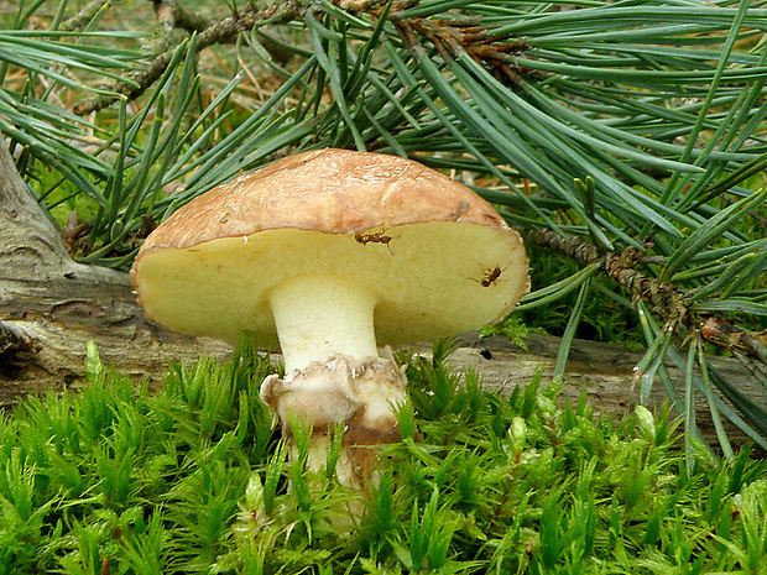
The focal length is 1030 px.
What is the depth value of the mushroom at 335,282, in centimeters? ~20.2 cm
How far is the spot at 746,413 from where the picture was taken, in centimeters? ~21.2 cm
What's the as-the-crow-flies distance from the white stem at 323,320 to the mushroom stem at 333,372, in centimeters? ~1.2 cm
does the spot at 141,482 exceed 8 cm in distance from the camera yes
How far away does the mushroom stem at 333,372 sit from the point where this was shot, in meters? ~0.195 m
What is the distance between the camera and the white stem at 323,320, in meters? ~0.201 m
